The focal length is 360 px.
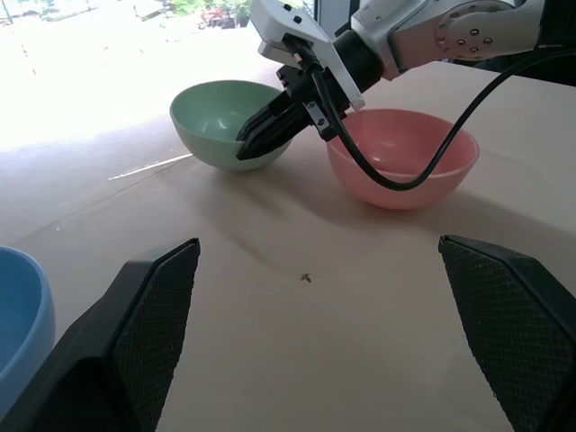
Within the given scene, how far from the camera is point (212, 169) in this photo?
14.95 inches

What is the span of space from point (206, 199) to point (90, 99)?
0.363 metres

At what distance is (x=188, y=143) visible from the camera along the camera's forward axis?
346 millimetres

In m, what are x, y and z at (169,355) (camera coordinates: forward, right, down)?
(0.078, -0.026, 0.031)

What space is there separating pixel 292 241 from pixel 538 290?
8.84 inches

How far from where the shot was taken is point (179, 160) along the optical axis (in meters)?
0.398

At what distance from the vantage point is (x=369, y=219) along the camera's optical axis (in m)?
0.306

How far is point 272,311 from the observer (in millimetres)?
234

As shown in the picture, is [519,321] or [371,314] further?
[371,314]

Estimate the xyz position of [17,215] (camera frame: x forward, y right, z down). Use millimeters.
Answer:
(324, -251, -2)

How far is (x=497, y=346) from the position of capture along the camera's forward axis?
7.7 cm

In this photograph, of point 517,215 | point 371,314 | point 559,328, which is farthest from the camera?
point 517,215

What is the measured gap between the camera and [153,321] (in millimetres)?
70

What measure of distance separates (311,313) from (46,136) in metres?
0.431

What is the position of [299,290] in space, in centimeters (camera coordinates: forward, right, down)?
(24.8, 0.7, 5.1)

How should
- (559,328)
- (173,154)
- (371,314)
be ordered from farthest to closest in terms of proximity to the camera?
1. (173,154)
2. (371,314)
3. (559,328)

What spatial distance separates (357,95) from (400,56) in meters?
0.051

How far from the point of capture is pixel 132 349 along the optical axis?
6.3 cm

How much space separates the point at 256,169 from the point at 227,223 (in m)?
0.091

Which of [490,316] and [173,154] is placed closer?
[490,316]

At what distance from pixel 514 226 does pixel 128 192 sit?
1.172ft

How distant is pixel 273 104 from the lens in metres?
0.313

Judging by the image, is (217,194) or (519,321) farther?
(217,194)
